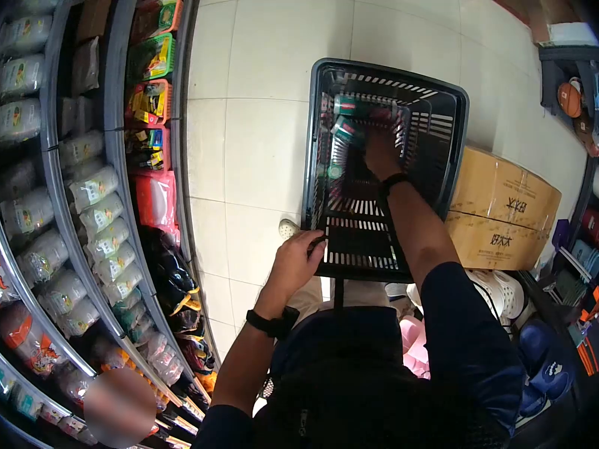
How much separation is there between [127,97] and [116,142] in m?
0.338

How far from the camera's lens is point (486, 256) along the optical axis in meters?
0.513

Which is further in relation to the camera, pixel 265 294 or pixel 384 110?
pixel 384 110

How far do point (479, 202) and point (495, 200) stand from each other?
63mm

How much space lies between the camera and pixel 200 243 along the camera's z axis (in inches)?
58.91

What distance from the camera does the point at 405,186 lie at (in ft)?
1.347

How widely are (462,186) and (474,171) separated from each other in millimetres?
52

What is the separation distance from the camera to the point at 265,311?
374 mm

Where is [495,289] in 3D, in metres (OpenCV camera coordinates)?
(0.627, 0.215, 0.512)

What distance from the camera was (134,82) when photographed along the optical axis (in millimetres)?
761

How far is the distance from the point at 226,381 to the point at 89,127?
1012mm

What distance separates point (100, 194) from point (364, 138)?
3.172ft

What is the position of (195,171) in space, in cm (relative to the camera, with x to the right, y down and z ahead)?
(-62.5, -31.5, 126.2)

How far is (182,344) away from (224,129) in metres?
1.897

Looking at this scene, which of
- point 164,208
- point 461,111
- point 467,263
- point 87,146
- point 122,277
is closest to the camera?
point 461,111

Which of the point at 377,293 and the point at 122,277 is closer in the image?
the point at 377,293

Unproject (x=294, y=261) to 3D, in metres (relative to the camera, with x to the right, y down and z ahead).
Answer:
(-0.009, 0.065, 0.398)

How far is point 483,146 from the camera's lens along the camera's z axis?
96.0 centimetres

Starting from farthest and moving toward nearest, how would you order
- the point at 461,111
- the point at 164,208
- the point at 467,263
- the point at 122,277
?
the point at 164,208
the point at 122,277
the point at 467,263
the point at 461,111

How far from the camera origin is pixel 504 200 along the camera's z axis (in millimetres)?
435

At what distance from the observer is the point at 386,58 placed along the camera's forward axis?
0.814m

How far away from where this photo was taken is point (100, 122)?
606 mm
